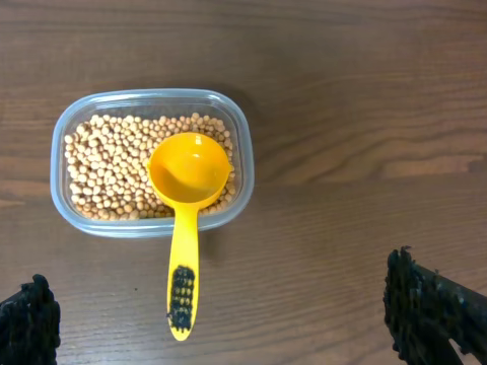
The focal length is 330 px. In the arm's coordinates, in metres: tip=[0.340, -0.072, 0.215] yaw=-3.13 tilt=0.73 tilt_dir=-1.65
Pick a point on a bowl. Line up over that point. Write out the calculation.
Bowl: pixel (154, 102)
Spot straight below the gripper: (193, 291)
Offset right in the image ≈ -0.035 m
Offset up in the image ≈ 0.152 m
Image right, in the arm's axes = (cos(yaw), sin(yaw)) = (cos(-3.13), sin(-3.13)) = (-1.000, -0.012)
Image up, in the arm's axes = (-sin(yaw), cos(yaw)) = (0.012, -1.000)
Move = offset right * image right + offset up * image up = -0.035 * (-1.000, -0.012) + 0.152 * (0.012, -1.000) = (0.037, -0.152) m
Target = tip + move = (0.340, -0.072) + (0.037, -0.152) = (0.377, -0.224) m
Distance to move = sqrt(0.037^2 + (-0.152)^2) = 0.156 m
Lined up already (within 0.02 m)? 0.156 >= 0.02, so no
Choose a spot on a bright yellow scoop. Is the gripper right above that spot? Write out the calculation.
Bright yellow scoop: pixel (188, 166)
Spot straight below the gripper: (193, 291)
Offset right in the image ≈ -0.006 m
Offset up in the image ≈ 0.098 m
Image right, in the arm's axes = (cos(yaw), sin(yaw)) = (cos(-3.13), sin(-3.13)) = (-1.000, -0.012)
Image up, in the arm's axes = (-sin(yaw), cos(yaw)) = (0.012, -1.000)
Move = offset right * image right + offset up * image up = -0.006 * (-1.000, -0.012) + 0.098 * (0.012, -1.000) = (0.007, -0.098) m
Target = tip + move = (0.340, -0.072) + (0.007, -0.098) = (0.347, -0.170) m
Distance to move = sqrt(0.007^2 + (-0.098)^2) = 0.098 m
Lined up (within 0.02 m)? 0.098 >= 0.02, so no
